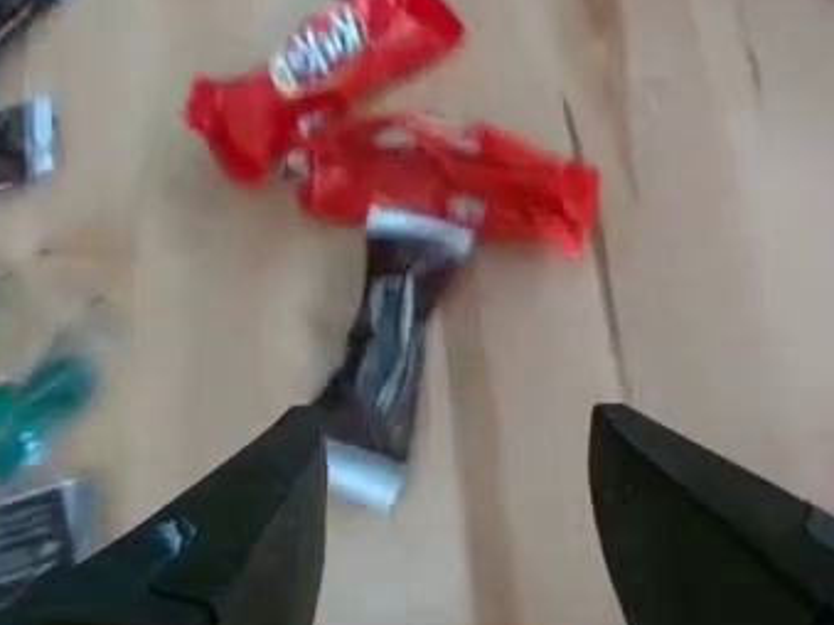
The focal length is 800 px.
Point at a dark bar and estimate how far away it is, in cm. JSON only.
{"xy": [385, 358], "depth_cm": 20.4}
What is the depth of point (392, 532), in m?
0.20
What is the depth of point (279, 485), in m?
0.08
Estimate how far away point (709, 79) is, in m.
0.23
